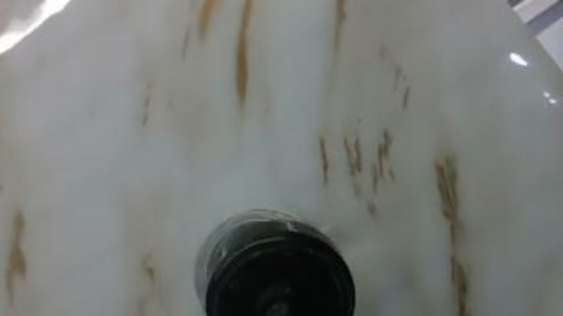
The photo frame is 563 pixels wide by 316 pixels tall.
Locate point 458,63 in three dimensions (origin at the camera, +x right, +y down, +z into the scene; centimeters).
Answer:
(10.8, -5.8, 41.2)

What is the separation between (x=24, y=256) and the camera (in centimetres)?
41.8

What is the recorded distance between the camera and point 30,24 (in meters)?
0.43

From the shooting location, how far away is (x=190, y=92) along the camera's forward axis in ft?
1.38

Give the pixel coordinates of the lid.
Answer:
(274, 282)

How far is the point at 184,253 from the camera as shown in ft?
1.35

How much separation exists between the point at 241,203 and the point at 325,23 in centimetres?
12.3

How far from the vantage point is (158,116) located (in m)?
0.42

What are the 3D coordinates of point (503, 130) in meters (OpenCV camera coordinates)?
(0.134, -0.017, 0.407)

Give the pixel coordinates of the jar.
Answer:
(211,250)

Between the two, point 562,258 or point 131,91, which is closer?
point 562,258

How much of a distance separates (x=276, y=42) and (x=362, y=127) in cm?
7.5

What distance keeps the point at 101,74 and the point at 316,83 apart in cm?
13.4

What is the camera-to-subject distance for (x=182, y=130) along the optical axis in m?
0.42

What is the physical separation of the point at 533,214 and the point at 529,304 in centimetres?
5.3

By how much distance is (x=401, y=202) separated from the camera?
40.7cm

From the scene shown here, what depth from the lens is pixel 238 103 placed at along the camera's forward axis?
41.8 centimetres
